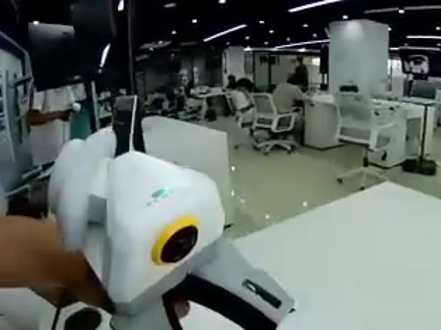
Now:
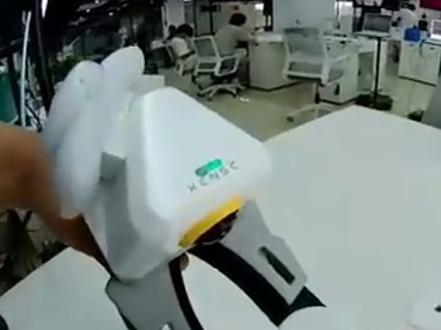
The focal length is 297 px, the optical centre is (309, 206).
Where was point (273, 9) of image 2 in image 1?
[329, 66]
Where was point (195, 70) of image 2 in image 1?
[254, 124]
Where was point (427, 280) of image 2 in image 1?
[407, 322]
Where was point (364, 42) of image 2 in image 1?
[412, 108]
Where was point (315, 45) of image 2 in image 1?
[365, 110]
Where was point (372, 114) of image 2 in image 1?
[401, 191]
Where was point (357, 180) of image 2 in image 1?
[375, 248]
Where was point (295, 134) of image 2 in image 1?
[334, 206]
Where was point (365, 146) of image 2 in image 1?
[388, 221]
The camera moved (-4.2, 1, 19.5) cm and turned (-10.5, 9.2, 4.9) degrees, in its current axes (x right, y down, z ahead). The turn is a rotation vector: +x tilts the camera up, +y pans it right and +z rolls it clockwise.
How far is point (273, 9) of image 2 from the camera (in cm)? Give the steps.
In image 1: (329, 66)
Lens distortion: too large to triangulate
Estimated depth ≈ 467.4 cm
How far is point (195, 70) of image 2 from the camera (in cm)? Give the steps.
In image 1: (254, 124)
Lens distortion: too large to triangulate
Estimated depth ≈ 364.3 cm
